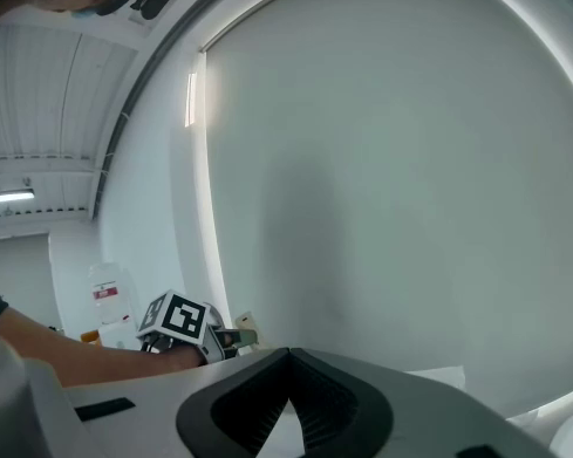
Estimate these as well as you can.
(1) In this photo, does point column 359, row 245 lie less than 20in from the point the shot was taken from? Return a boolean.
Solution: True
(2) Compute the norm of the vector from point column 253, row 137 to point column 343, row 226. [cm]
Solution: 44.5cm
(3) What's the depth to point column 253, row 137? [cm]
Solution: 60.9cm
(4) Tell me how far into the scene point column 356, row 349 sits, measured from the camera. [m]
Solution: 0.400m
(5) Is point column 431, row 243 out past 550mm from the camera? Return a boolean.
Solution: False
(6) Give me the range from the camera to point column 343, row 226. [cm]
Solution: 44.4cm
